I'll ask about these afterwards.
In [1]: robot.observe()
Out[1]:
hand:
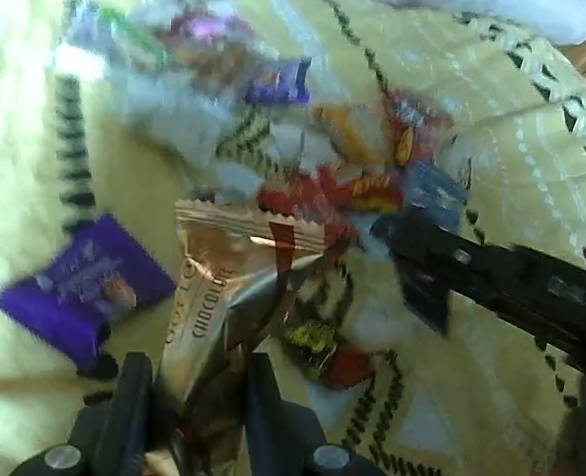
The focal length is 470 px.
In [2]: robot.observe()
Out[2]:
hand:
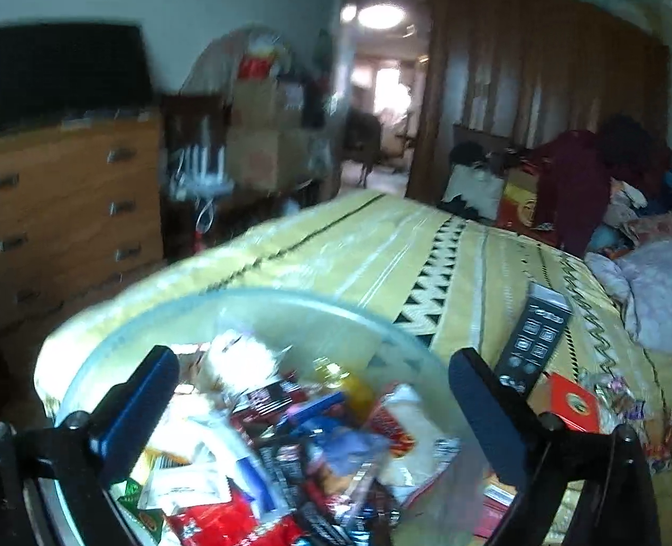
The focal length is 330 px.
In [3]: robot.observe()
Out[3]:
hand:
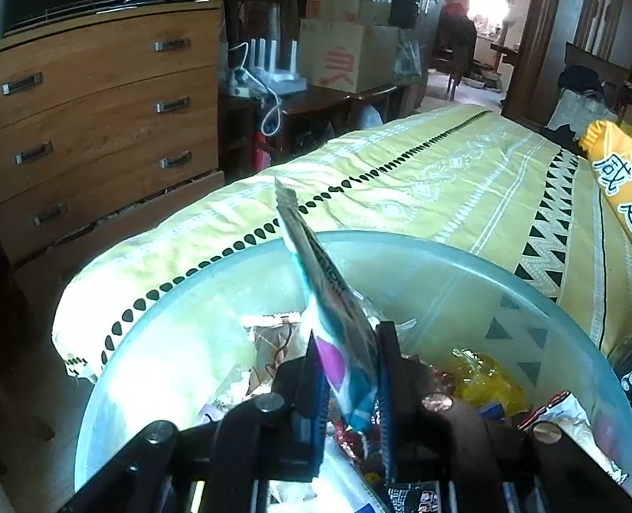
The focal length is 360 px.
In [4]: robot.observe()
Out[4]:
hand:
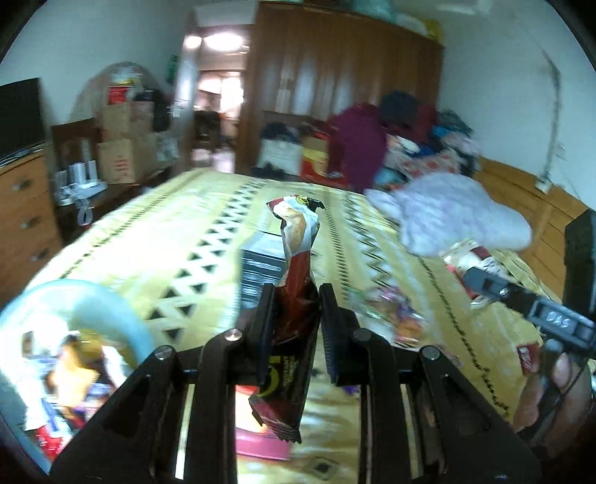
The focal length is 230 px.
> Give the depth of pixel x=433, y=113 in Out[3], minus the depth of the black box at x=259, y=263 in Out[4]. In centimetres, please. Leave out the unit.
64.9
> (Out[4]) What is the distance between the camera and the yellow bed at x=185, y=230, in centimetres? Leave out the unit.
66.6
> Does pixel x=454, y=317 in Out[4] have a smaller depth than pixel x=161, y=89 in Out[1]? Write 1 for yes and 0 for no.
0
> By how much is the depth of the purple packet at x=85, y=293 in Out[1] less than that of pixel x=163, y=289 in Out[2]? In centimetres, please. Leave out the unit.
33.0
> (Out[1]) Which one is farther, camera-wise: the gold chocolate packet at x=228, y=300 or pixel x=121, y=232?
pixel x=121, y=232
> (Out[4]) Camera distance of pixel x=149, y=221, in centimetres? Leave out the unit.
66.0
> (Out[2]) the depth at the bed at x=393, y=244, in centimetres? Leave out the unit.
89.8
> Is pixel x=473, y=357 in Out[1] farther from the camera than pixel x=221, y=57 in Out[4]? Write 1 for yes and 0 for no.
0
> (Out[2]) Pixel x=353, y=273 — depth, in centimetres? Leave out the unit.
70.1
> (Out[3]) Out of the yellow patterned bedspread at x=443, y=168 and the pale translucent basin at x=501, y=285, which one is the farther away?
yellow patterned bedspread
